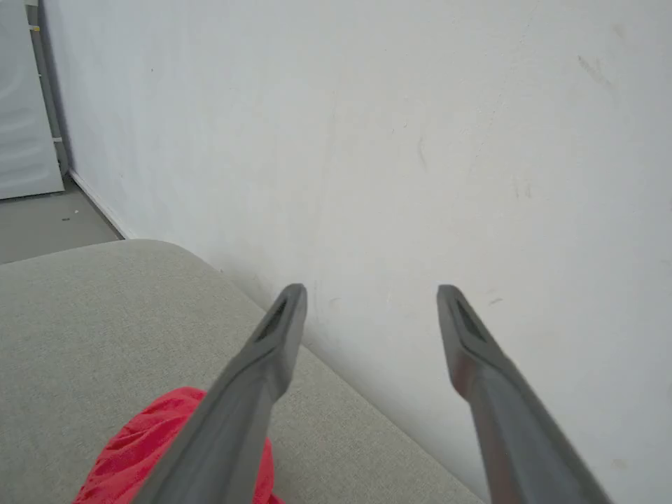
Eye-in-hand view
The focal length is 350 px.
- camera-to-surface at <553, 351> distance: 27.5 centimetres
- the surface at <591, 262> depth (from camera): 23.8 centimetres
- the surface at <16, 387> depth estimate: 30.2 centimetres
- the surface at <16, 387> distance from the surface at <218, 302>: 19.7 centimetres
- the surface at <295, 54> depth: 41.1 centimetres
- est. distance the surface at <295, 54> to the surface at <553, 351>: 41.6 centimetres
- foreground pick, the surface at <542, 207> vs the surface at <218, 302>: The surface at <542, 207>
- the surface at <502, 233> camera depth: 28.3 centimetres
